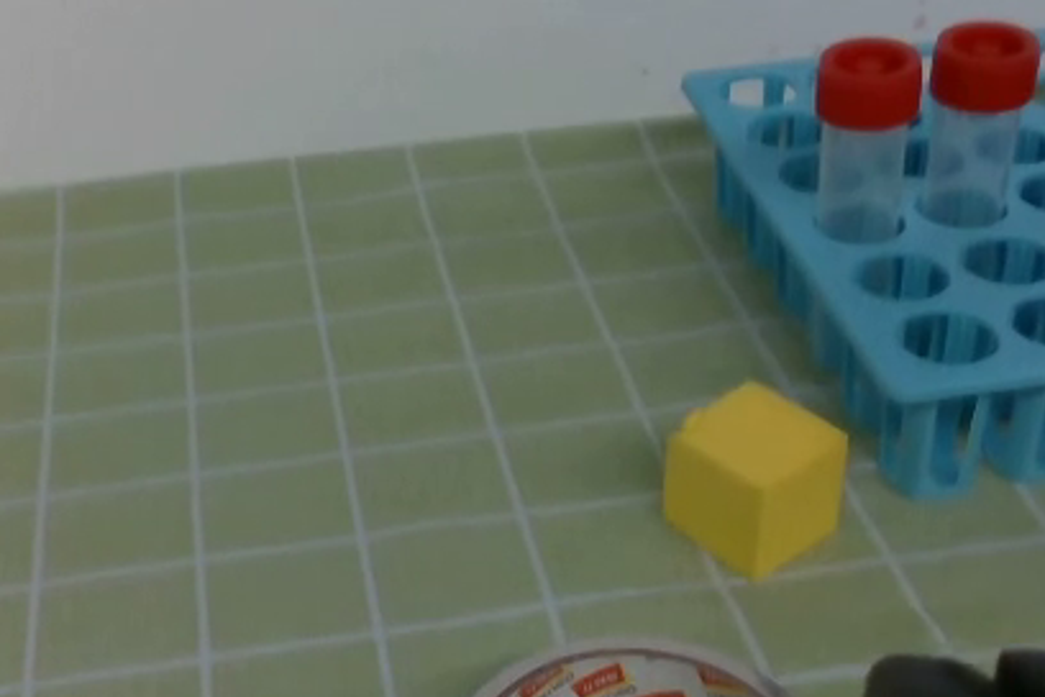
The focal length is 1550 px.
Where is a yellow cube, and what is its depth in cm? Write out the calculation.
Pixel: (756, 465)
Opposite edges: (677, 433), (833, 526)
Size in pixels = √((833 - 677)² + (526 - 433)²) = 182 px
Actual size ≈ 5.4 cm
Distance = focal length × actual size / size in pixels = 1550 × 5.4 / 182 = 46.0 cm
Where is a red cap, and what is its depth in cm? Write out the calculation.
Pixel: (866, 75)
Opposite edges: (818, 84), (920, 84)
Size in pixels = 920 - 818 = 102 px
Actual size ≈ 2.9 cm
Distance = focal length × actual size / size in pixels = 1550 × 2.9 / 102 = 44.1 cm
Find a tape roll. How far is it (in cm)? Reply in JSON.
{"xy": [615, 675], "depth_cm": 40.5}
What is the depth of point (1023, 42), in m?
0.467
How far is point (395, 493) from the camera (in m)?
0.491
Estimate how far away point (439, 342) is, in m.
0.558
